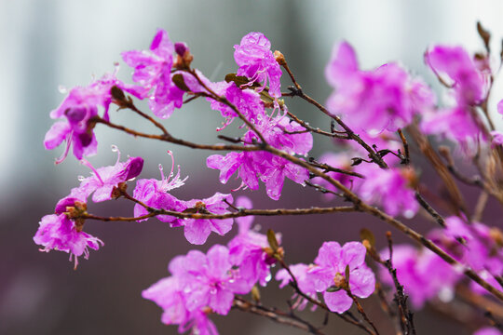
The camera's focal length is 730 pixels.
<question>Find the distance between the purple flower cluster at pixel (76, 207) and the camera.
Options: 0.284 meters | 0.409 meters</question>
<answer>0.409 meters</answer>
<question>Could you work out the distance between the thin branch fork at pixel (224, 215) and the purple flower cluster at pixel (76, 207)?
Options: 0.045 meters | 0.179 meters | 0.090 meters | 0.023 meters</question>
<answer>0.090 meters</answer>
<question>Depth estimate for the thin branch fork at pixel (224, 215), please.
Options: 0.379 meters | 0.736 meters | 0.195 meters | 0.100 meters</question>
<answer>0.379 meters</answer>
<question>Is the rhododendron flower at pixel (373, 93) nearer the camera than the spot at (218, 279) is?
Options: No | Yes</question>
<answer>Yes</answer>
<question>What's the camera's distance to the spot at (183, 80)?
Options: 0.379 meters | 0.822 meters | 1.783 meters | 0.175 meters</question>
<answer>0.379 meters</answer>
